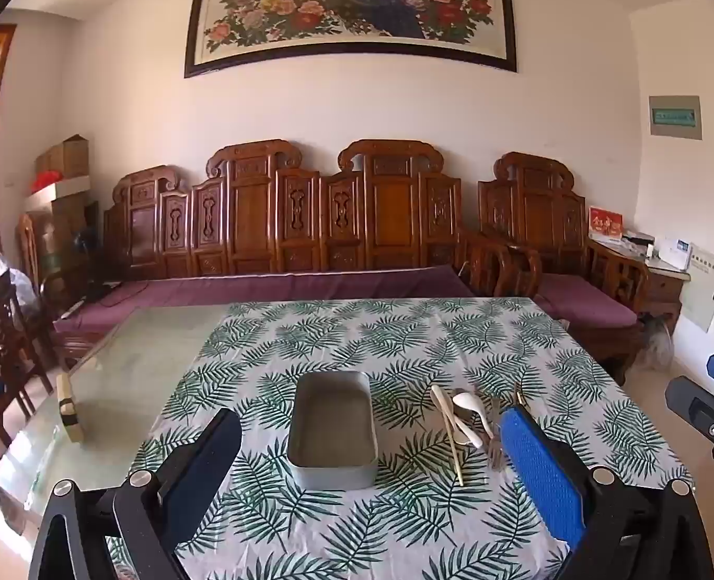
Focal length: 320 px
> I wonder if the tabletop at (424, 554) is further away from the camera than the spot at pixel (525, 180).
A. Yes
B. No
B
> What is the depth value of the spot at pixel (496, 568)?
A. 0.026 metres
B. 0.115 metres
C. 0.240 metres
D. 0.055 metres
C
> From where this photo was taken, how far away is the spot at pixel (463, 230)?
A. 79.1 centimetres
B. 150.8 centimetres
B
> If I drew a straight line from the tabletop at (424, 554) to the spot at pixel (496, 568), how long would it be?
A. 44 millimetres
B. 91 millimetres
B
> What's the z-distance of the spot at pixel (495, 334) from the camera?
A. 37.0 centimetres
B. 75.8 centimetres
B
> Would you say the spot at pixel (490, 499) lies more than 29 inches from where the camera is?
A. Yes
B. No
B
